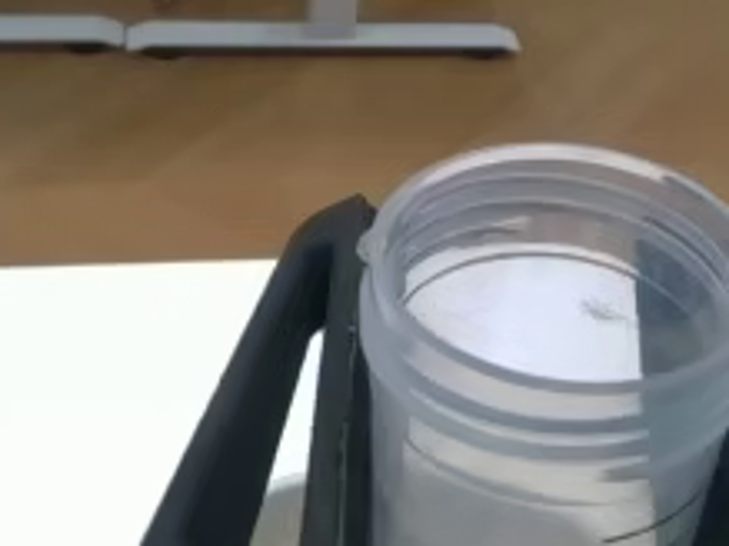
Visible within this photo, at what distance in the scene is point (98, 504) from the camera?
0.24 m

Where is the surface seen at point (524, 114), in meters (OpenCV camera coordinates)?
(0.238, -0.232, 1.588)

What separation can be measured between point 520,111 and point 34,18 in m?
0.72

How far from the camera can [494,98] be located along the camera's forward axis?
160.9cm

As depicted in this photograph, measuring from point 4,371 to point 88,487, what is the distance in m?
0.04

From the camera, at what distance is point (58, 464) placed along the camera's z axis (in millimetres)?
248

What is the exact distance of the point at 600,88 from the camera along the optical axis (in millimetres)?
1659

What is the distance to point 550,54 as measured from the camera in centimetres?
170.7

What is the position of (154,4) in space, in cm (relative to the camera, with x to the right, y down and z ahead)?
(-32.0, -41.4, 169.9)

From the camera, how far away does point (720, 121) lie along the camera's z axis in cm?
162.5

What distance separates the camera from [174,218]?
1356 mm

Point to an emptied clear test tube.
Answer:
(544, 464)

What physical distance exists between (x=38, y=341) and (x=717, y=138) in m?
1.47

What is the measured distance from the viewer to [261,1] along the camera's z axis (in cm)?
173.7
